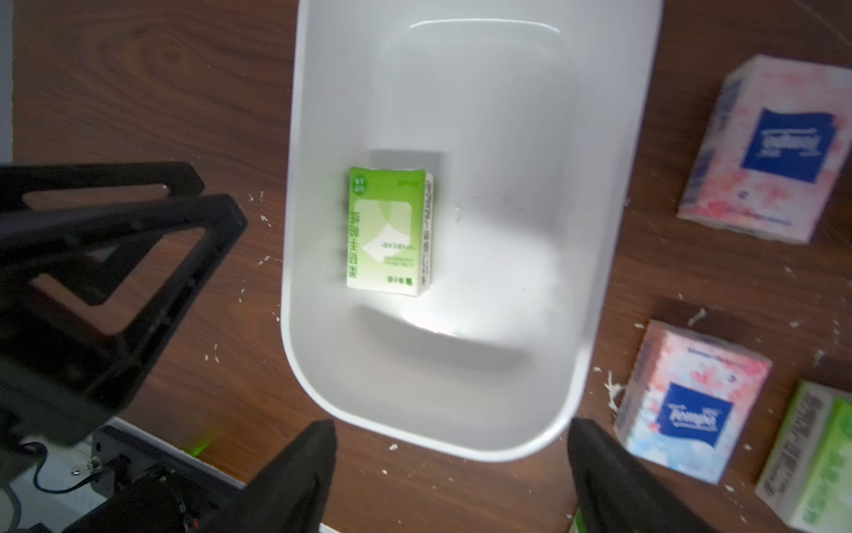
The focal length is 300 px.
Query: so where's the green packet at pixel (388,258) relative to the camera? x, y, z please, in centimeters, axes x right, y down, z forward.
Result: (-3.1, -0.6, 19.2)
